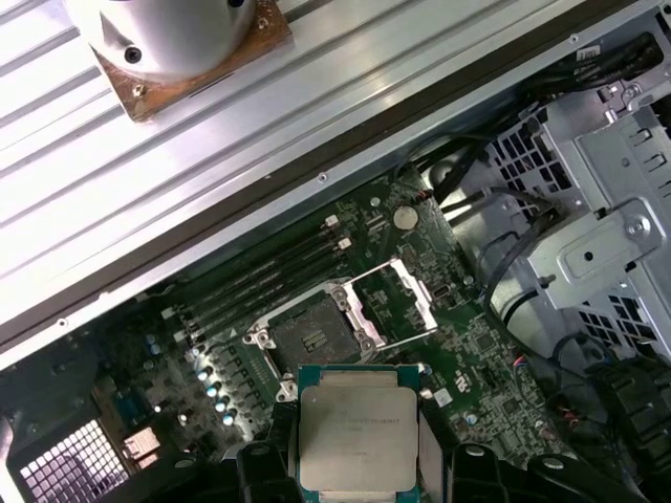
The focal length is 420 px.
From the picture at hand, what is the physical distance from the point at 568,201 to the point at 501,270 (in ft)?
0.21

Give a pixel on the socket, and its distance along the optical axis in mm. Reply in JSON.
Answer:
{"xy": [311, 337], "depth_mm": 340}

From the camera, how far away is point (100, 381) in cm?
31.4

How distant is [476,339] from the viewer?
0.35 meters

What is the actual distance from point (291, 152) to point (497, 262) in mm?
204

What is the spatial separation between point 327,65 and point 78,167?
237 millimetres

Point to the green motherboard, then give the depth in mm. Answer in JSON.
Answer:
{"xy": [493, 351], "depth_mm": 347}

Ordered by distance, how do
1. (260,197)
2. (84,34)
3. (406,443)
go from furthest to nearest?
(84,34)
(260,197)
(406,443)

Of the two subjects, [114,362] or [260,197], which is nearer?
[260,197]

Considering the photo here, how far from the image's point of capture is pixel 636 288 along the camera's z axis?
0.27 m

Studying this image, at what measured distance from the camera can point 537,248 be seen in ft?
0.87

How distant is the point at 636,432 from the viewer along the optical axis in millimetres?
274

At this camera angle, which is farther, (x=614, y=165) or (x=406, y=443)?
(x=614, y=165)

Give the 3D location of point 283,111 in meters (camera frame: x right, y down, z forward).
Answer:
(-0.044, -0.127, 0.367)

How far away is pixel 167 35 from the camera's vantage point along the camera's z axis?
30.2 cm

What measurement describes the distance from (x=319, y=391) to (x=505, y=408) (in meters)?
0.26

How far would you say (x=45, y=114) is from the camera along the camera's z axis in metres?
0.36

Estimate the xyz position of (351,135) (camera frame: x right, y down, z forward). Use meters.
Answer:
(0.009, -0.056, 0.194)

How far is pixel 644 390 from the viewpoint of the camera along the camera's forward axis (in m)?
0.27
